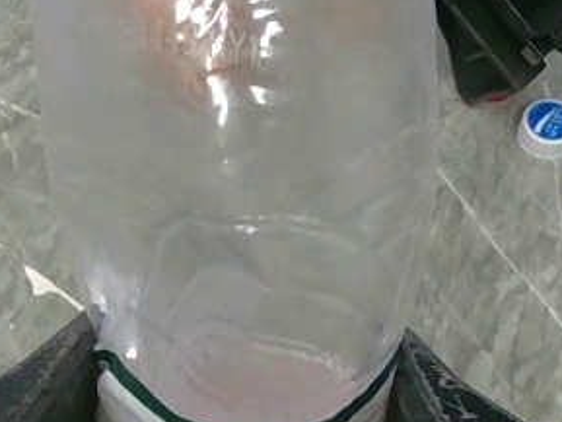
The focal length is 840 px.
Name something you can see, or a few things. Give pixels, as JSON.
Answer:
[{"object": "clear bottle", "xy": [244, 109]}]

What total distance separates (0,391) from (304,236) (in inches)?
1.66

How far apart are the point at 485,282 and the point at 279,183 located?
34.6 cm

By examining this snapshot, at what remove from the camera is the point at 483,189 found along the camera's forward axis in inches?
17.65

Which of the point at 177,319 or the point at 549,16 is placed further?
the point at 549,16

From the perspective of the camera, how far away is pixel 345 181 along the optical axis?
0.315 ft

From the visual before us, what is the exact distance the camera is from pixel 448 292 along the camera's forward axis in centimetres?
42.2

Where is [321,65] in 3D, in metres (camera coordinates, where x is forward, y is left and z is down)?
(0.094, -0.005, -0.016)

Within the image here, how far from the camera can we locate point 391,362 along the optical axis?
0.11m

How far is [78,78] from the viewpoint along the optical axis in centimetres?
10.6

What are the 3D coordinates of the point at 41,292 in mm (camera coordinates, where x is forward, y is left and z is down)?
(438, 125, 43)

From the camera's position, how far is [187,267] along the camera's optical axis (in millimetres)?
100

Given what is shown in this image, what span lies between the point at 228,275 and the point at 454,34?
1.115 ft

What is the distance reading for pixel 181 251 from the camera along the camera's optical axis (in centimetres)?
10.0

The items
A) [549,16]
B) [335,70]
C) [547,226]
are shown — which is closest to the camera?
[335,70]

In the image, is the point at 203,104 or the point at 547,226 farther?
the point at 547,226

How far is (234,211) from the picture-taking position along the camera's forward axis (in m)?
0.10
